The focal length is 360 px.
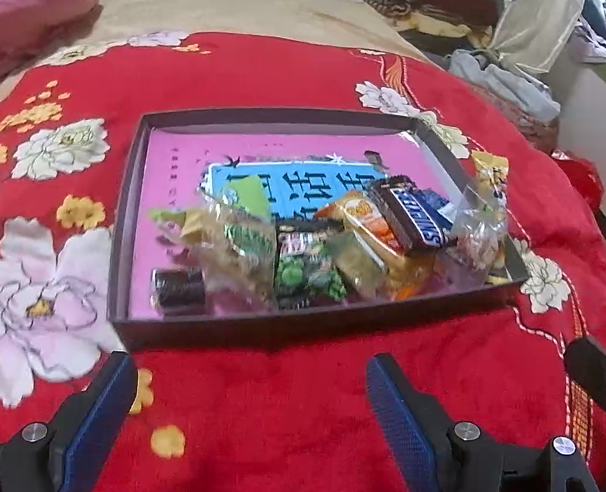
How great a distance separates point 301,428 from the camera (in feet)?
0.603

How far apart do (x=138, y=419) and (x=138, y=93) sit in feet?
1.263

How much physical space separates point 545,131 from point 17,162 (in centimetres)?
170.2

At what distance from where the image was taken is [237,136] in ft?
1.136

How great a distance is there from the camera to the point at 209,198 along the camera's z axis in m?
0.287

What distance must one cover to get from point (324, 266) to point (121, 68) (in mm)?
435

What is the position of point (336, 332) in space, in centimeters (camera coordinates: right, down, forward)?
(2.2, 5.4, 22.2)

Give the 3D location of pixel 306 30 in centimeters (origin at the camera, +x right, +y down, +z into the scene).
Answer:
(2.2, -49.2, 72.7)

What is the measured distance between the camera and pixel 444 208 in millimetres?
291

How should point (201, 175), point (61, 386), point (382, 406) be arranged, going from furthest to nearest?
point (201, 175) > point (61, 386) > point (382, 406)

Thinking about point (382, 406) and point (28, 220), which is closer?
point (382, 406)

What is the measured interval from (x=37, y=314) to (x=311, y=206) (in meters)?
0.222

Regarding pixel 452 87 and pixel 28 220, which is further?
pixel 452 87

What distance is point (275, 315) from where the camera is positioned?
19.3 centimetres

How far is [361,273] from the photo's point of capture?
219mm

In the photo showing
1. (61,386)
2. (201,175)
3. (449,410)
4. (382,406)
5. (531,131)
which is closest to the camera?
(382,406)

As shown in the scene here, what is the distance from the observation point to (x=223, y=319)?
0.187m

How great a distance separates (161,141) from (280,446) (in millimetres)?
281

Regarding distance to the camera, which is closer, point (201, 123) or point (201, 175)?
point (201, 175)

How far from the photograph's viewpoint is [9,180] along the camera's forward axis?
246mm

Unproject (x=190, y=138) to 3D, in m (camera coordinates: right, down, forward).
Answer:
(-0.107, -0.106, 0.332)

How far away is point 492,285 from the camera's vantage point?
0.770 ft

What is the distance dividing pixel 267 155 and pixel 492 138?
1.090ft
